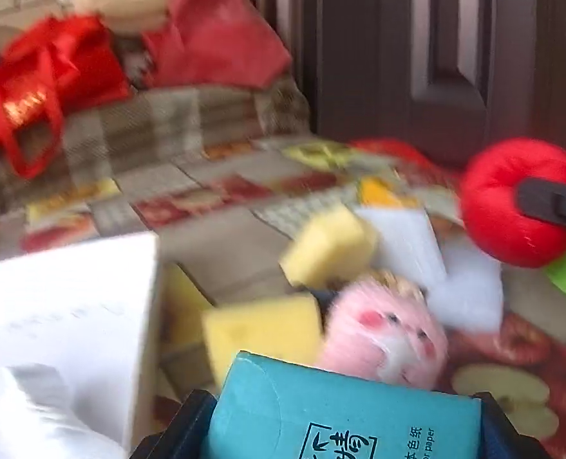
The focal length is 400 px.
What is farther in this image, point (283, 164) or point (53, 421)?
point (283, 164)

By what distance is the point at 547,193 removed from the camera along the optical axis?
0.471ft

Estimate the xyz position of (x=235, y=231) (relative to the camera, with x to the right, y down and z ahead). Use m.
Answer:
(-0.048, 0.002, 0.399)

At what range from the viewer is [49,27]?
639 millimetres

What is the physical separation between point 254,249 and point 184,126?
0.511m

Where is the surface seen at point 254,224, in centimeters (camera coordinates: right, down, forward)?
(-2.9, -0.5, 41.1)

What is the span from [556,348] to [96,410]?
0.287m

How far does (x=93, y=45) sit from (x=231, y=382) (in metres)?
0.791

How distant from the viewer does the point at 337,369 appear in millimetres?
154

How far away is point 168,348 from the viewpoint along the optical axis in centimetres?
24.1

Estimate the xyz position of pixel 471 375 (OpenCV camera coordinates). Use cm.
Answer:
(10.6, 8.1, 19.5)

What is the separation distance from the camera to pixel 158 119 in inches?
29.78

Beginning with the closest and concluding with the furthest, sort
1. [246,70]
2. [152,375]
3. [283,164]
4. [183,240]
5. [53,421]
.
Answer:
[53,421] → [152,375] → [183,240] → [283,164] → [246,70]

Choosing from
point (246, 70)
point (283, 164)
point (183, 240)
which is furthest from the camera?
point (246, 70)

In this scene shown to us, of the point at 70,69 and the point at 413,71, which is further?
the point at 413,71

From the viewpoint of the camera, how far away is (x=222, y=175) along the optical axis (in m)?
0.591

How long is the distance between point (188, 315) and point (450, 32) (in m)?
0.799

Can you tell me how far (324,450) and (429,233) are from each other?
19.0 centimetres

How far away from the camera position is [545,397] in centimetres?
17.1

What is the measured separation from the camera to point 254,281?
312mm

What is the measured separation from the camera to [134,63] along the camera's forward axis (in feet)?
2.799

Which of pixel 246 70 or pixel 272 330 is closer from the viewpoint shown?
pixel 272 330

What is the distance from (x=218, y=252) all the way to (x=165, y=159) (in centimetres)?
49.5
